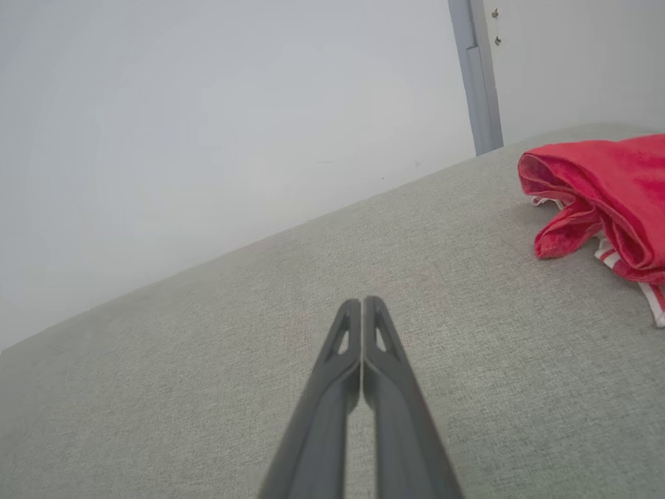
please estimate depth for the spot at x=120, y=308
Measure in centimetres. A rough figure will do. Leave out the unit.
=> 48
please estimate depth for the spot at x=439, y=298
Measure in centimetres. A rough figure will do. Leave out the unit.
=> 24
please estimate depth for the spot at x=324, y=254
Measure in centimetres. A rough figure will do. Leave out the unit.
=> 36
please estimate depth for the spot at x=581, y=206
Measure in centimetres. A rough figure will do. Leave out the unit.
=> 21
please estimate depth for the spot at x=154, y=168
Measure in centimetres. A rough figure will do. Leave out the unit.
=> 59
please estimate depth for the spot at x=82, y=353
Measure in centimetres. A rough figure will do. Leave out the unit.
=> 41
